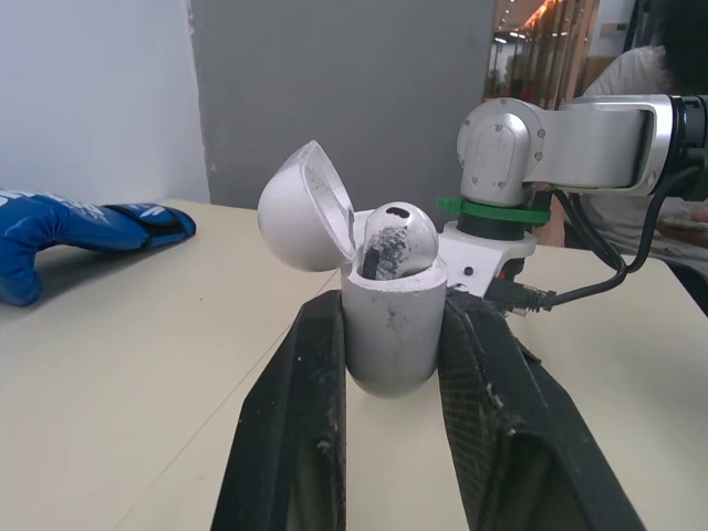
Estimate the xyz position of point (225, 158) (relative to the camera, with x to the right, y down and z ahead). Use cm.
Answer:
(-24.2, -19.5, 80.9)

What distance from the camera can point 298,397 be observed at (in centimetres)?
6.2

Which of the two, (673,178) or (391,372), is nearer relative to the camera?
(391,372)

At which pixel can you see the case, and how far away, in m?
(388,332), 0.079 m

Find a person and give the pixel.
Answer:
(652, 77)

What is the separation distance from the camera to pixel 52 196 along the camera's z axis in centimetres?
42.7

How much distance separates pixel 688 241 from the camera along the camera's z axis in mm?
869

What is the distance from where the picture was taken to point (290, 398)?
0.06 meters

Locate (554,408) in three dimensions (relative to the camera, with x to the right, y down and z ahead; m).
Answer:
(0.028, 0.021, 0.061)

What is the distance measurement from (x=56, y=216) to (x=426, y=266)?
443 millimetres

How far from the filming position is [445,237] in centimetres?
28.1

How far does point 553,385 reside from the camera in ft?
0.21

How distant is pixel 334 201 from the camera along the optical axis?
0.08 meters

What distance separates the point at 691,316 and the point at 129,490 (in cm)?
49.2

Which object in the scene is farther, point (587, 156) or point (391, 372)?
point (587, 156)

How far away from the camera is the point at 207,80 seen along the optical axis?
0.77 m

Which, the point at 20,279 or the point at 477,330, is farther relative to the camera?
the point at 20,279

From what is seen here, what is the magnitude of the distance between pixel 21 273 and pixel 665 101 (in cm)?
51.2

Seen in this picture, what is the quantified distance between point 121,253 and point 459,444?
0.57 meters
